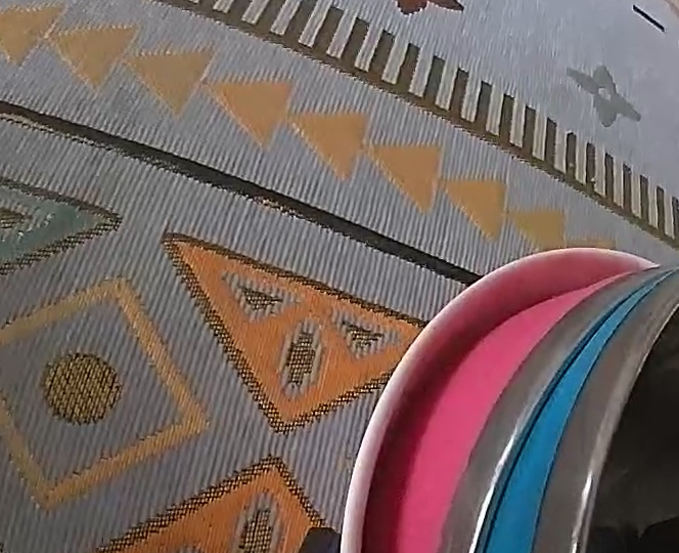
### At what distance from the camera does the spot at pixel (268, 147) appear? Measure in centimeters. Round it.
18 cm.

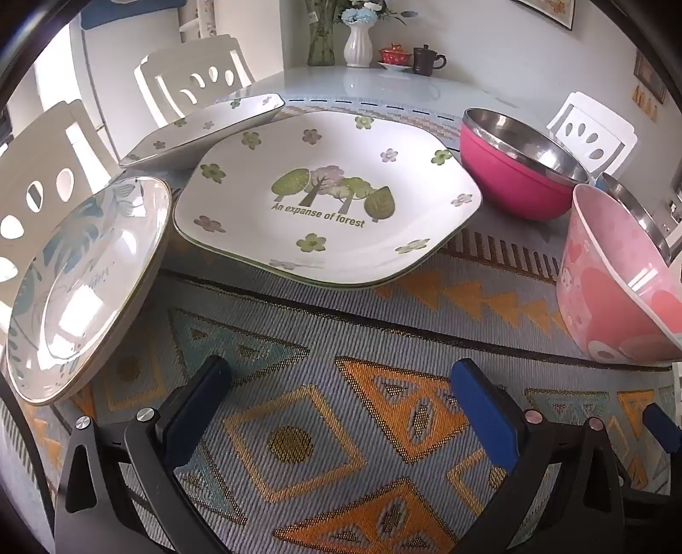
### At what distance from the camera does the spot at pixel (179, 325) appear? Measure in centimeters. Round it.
12 cm.

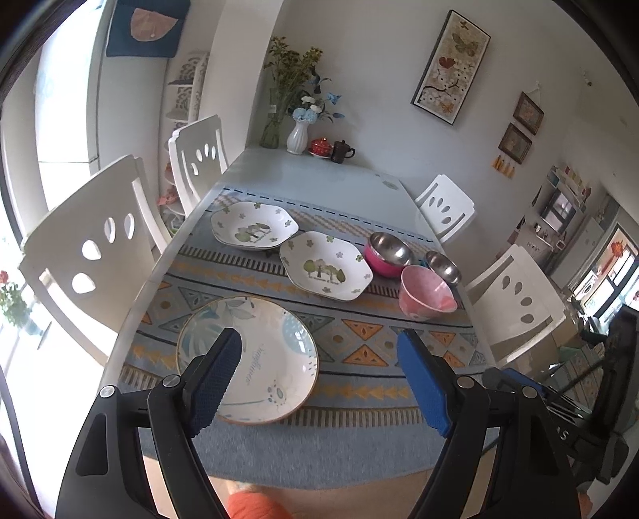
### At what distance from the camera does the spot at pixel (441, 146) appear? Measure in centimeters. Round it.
109 cm.

